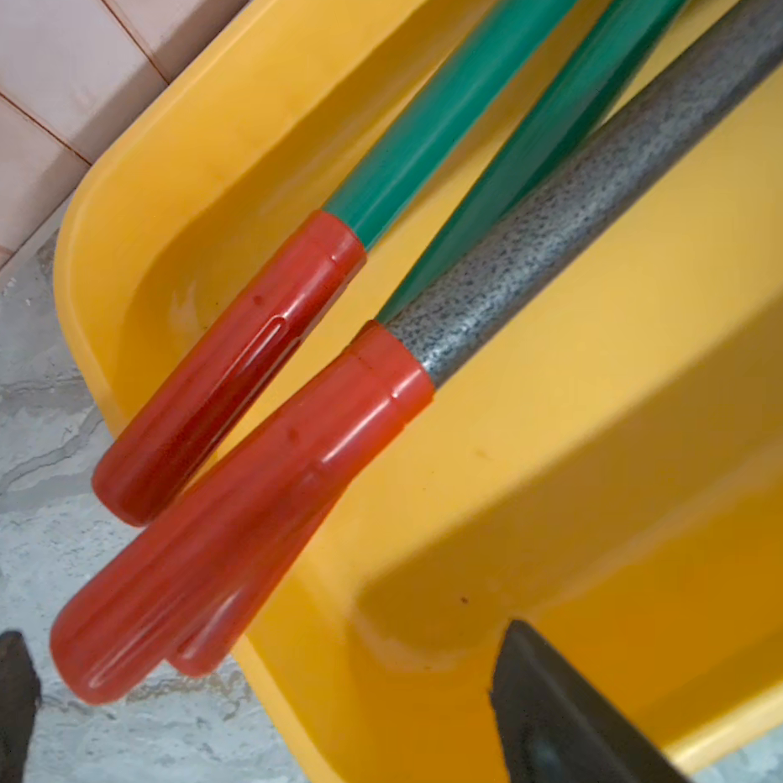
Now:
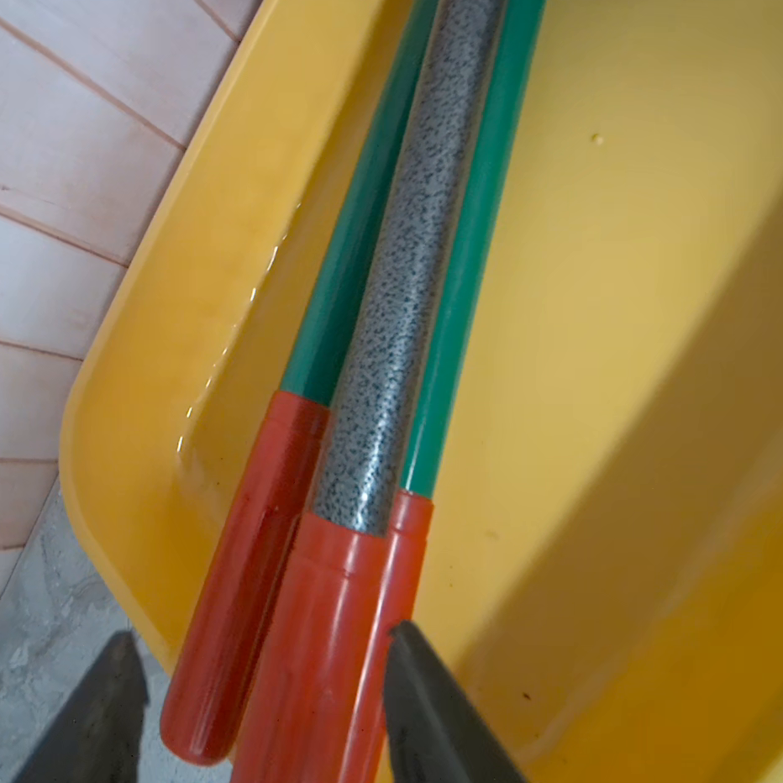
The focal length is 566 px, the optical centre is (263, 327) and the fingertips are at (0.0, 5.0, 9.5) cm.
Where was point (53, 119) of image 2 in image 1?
out of view
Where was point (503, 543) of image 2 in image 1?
[491, 465]
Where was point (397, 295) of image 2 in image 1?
[576, 198]
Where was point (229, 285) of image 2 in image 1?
[282, 119]
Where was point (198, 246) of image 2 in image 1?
[275, 64]
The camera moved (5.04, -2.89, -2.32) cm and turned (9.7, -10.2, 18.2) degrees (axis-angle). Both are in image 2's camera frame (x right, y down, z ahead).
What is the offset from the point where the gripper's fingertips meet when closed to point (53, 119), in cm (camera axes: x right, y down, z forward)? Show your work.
Same point in image 1: out of view, so can't triangulate
Estimated depth ≈ 28.3 cm
Right of the camera ≈ -10.5 cm
Down from the camera ≈ -9.8 cm
Offset = (right, down, depth) - fingertips = (-10.5, -9.8, 28.3) - (0.0, 5.0, 9.5) = (-10.5, -14.8, 18.8) cm
Between the fingers? no
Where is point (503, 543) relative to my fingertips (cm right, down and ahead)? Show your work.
Same point in image 1: (491, 465)
Lens distortion: small
With the camera's turn undone = (491, 465) rotated by (-9.7, 10.2, -18.2) degrees = (687, 481)
Shift in x = 687 - 503 = 184 px
Pixels from centre = 687 - 263 = 424 px
Depth = (focal length · move right - pixels from centre · move ahead) / shift = (566 · 5.04 - 424 · (-2.32)) / 184 = (2852.64 - (-983.68)) / 184 = 3836.32 / 184 = 20.8 cm
Right of the camera ≈ 8.8 cm
Down from the camera ≈ 7.4 cm
Offset = (right, down, depth) - fingertips = (8.8, 7.4, 20.8) - (0.0, 5.0, 9.5) = (8.8, 2.4, 11.3) cm
Between the fingers? no
